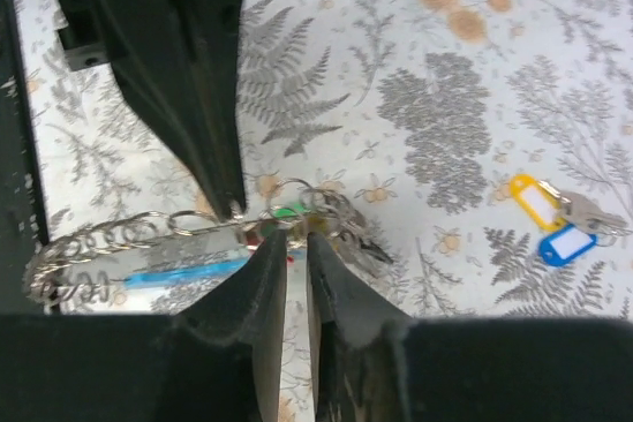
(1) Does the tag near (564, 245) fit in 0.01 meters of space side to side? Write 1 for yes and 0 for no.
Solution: 0
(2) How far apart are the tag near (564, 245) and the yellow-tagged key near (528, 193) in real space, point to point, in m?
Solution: Roughly 0.04 meters in a straight line.
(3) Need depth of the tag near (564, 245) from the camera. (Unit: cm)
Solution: 32 centimeters or so.
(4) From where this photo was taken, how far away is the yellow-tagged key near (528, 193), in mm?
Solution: Somewhere near 332 millimeters.
